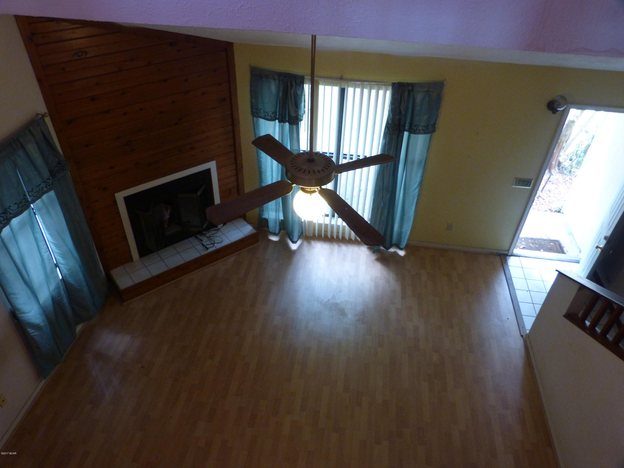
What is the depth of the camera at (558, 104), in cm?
457.4
